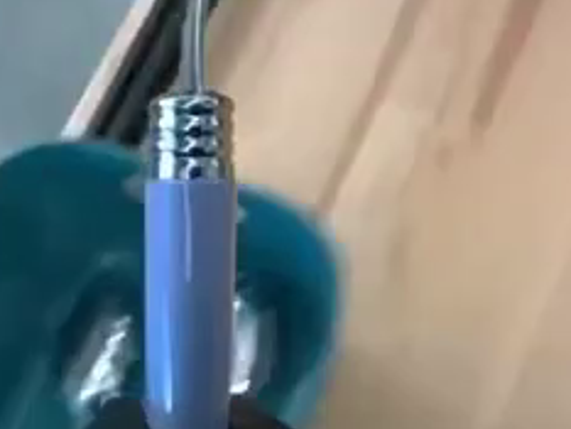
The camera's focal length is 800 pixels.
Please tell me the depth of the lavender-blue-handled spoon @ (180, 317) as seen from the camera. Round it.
Around 9 cm.
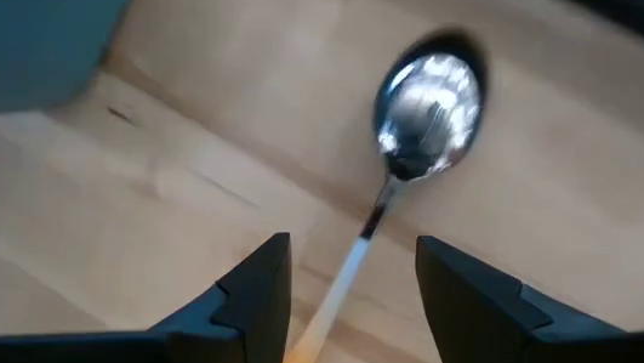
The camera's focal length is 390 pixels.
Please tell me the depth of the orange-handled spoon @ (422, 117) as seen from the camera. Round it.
Around 12 cm.
